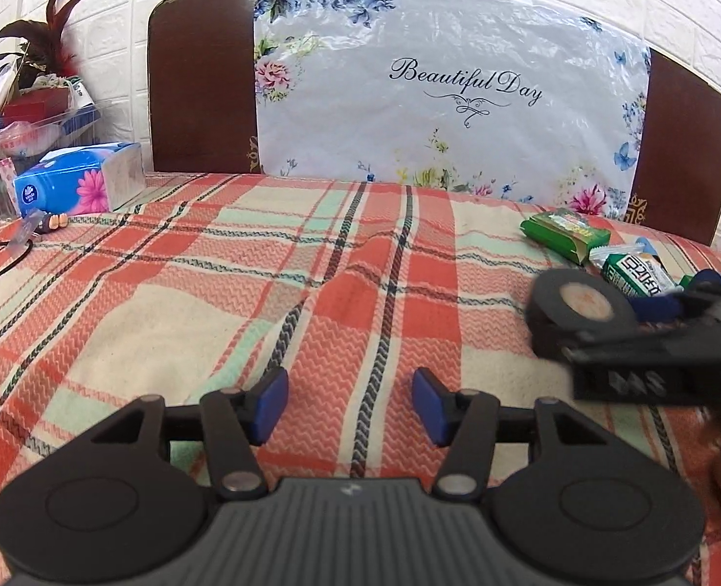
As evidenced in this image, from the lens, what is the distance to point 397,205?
0.318 metres

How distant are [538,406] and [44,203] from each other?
42.8cm

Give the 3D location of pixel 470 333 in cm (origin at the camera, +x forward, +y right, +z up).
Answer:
(18.8, 5.9, -2.1)

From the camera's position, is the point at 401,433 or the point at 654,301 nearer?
the point at 401,433

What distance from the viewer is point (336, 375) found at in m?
0.158

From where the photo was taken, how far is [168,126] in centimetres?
39.4

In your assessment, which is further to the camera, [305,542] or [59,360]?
[59,360]

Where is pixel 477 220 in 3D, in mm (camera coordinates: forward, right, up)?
(306, 103, 64)

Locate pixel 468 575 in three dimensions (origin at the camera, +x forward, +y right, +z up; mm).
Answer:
(39, 16, -40)

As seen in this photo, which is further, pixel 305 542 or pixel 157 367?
pixel 157 367

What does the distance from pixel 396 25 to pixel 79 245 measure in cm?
36.9

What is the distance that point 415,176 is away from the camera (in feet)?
1.309

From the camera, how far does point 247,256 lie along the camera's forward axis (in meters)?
0.234

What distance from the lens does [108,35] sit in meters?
0.329

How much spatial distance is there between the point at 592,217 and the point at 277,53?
15.72 inches

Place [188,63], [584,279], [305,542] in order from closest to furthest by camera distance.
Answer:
[305,542] < [584,279] < [188,63]

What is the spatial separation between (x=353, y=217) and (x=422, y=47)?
0.687 feet

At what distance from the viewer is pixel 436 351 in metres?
0.176

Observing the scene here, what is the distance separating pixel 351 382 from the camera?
6.14 inches

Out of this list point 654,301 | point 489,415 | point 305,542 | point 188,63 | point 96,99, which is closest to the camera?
point 305,542

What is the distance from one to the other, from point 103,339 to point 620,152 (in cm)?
52.5

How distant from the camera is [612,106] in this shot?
311 millimetres

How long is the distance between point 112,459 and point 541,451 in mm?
90
